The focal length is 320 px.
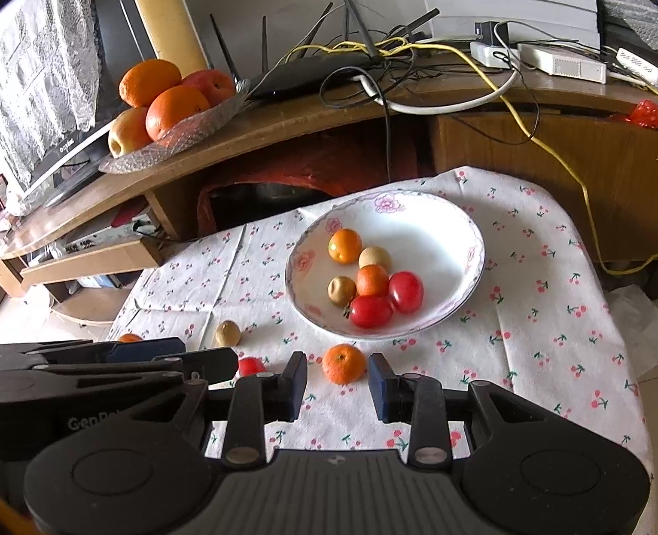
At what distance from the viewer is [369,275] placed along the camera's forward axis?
265 millimetres

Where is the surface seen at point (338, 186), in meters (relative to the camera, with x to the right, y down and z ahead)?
(0.012, -0.111, 0.428)

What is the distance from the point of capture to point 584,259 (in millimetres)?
233

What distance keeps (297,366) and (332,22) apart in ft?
2.188

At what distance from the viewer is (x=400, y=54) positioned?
37.7 centimetres

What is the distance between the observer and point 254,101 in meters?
0.449

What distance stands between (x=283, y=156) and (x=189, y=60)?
26.9 cm

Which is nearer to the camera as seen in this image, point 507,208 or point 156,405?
point 156,405

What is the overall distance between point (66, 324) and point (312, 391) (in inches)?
48.18

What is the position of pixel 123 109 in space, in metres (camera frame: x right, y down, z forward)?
(-0.432, -0.339, 0.514)

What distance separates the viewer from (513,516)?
33 mm

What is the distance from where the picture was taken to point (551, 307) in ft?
0.733

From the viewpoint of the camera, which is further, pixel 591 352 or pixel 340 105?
pixel 340 105

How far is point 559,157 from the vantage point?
0.900 ft

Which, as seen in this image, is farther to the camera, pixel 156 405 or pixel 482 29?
pixel 482 29

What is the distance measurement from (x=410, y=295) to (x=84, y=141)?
0.789 meters

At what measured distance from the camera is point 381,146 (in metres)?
0.500
